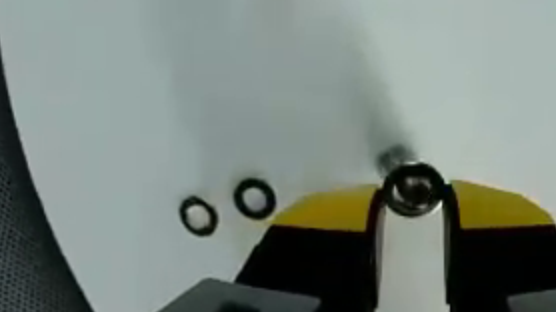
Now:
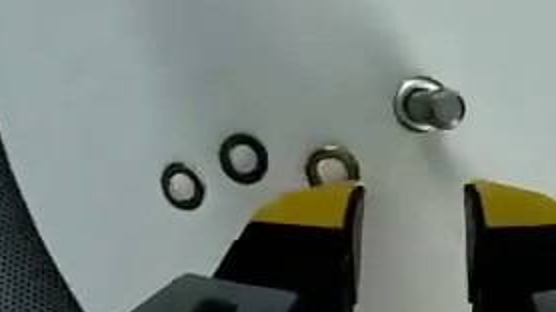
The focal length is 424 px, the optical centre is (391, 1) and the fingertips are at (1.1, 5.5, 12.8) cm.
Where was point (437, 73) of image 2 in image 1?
[428, 152]
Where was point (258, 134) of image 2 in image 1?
[268, 180]
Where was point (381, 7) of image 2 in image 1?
[385, 81]
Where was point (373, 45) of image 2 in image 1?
[375, 106]
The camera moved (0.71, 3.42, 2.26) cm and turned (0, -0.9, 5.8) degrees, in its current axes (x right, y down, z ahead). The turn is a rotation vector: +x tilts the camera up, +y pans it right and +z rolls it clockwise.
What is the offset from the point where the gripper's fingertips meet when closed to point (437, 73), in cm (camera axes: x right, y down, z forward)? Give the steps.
In image 1: (428, 152)
Lens distortion: too large to triangulate
Depth by eye: about 15.6 cm
Right of the camera = (x - centre x) * depth / focal length = (437 - 391) * 15.6 / 424 = 1.7 cm
Down from the camera = (y - centre y) * depth / focal length = (73 - 1) * 15.6 / 424 = 2.6 cm
From the fingertips = (right, down, depth) - fingertips = (1.7, 2.6, 15.6) - (1.1, 5.5, 12.8) = (0.6, -2.9, 2.8) cm
Would closing now pinch that exact spot? no
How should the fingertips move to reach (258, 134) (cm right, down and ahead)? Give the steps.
In image 1: (268, 180)
Lens distortion: too large to triangulate
Depth by eye: about 14.7 cm
Right of the camera: about -5.0 cm
Down from the camera: about 5.0 cm
From the fingertips = (right, down, depth) - fingertips = (-5.0, 5.0, 14.7) - (1.1, 5.5, 12.8) = (-6.1, -0.5, 1.9) cm
Would closing now pinch that exact spot? no
